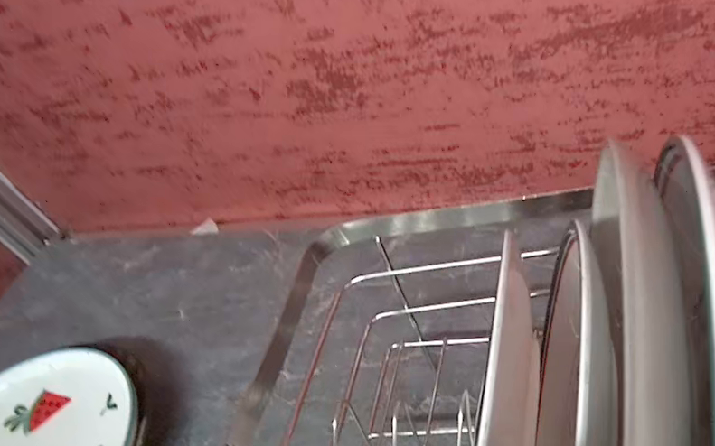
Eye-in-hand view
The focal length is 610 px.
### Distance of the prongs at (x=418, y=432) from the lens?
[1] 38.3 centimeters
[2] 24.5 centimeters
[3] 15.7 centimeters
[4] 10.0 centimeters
[1]

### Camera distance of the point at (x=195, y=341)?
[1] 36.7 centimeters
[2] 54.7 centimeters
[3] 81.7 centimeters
[2]

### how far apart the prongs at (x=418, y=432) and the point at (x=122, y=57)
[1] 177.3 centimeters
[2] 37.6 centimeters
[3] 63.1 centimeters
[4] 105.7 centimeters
[2]

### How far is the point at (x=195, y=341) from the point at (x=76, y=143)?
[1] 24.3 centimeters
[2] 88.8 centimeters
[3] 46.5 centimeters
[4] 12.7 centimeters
[1]

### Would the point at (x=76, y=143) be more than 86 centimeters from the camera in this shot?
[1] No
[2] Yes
[1]

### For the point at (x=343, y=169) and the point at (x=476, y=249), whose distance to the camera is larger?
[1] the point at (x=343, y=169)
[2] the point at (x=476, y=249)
[1]

